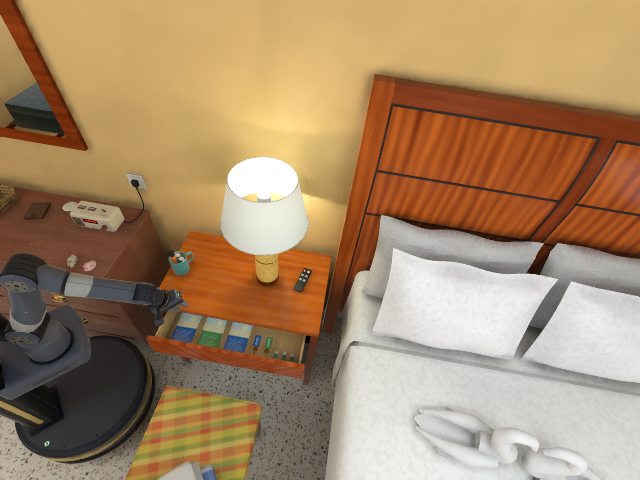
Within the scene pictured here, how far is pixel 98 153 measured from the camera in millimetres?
1592

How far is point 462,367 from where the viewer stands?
140.3cm

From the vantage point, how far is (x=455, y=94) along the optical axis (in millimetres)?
1096

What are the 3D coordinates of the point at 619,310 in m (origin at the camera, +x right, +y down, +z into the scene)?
(1.076, 0.253, 1.226)

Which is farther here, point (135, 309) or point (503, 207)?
point (135, 309)

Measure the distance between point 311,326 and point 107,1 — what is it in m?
1.40

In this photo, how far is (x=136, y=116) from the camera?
1.41 meters

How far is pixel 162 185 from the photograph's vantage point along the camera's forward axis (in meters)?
1.69

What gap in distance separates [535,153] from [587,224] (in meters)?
0.40

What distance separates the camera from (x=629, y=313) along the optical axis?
4.015 ft

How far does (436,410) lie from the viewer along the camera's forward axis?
125.7 centimetres

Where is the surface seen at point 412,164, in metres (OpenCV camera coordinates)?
(0.333, -0.272, 1.230)

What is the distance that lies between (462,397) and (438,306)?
385 millimetres

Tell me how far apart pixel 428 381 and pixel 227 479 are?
2.933 ft

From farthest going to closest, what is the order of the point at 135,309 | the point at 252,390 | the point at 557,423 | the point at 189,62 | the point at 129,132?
1. the point at 252,390
2. the point at 135,309
3. the point at 129,132
4. the point at 557,423
5. the point at 189,62

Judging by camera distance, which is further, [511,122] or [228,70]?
[228,70]

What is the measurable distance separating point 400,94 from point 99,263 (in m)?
1.46

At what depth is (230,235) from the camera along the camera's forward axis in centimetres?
127.7

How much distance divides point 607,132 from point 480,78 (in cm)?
44.2

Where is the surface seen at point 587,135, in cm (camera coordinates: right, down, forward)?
(86.6, -33.8, 110.5)

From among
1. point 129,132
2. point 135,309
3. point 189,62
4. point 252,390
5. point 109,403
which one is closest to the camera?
point 189,62

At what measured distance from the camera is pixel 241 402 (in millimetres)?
1557

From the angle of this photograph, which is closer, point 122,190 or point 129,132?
point 129,132
